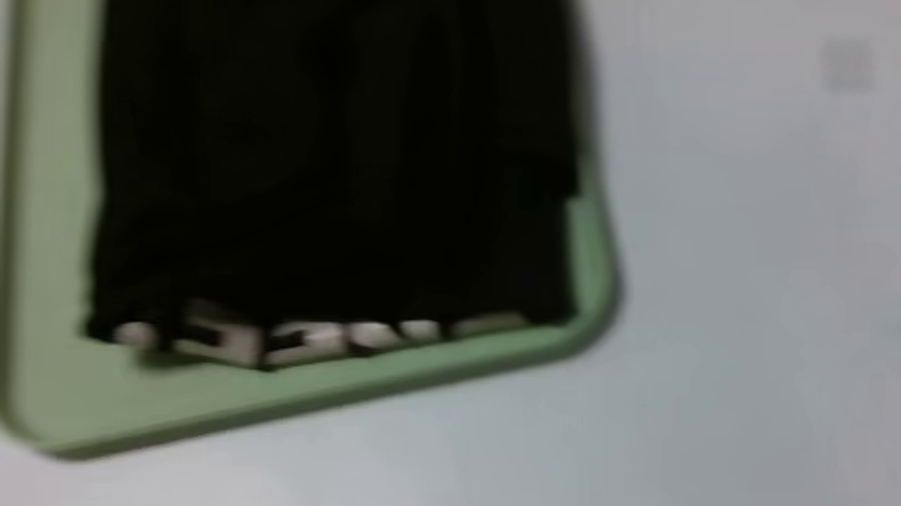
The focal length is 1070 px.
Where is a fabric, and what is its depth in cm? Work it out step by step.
Pixel: (337, 105)
Endpoints: (101, 138), (574, 138)
Apparent size = 574 − 101 = 473 px
Actual size ≈ 19.9 cm
Depth = focal length × actual size ÷ apparent size = 1070 × 19.9 ÷ 473 = 45.0 cm
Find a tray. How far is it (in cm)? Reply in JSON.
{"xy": [77, 397], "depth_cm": 45.3}
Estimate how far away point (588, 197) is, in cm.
47.1
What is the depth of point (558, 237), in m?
0.459
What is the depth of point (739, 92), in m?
0.488
